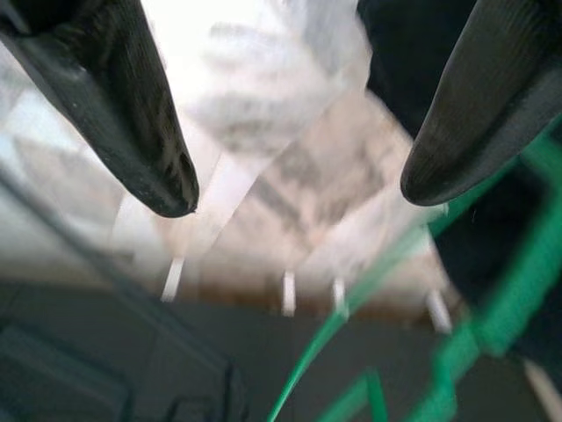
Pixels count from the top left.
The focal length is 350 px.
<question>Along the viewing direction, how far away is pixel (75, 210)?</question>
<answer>Roughly 99.8 cm</answer>
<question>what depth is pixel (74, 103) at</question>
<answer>Roughly 6.3 cm</answer>
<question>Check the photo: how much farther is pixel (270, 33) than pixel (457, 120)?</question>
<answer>Roughly 62.7 cm</answer>
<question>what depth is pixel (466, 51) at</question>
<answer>Roughly 7.2 cm</answer>
